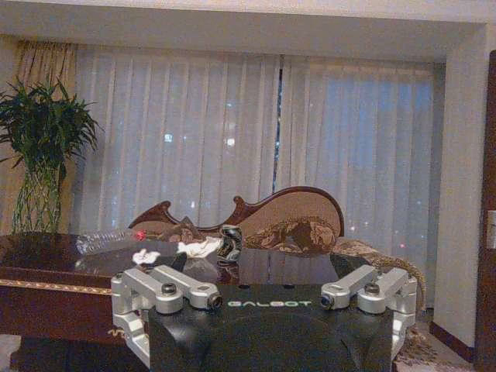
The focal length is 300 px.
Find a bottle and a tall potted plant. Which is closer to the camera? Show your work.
Bottle: pixel (98, 242), depth ≈ 82.6 cm
Tall potted plant: pixel (47, 131), depth ≈ 222.8 cm
Compare the depths: 82.6 < 222.8
Closer to the camera: bottle
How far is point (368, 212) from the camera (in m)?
2.936
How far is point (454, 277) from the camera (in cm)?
219.5
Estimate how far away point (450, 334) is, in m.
2.172
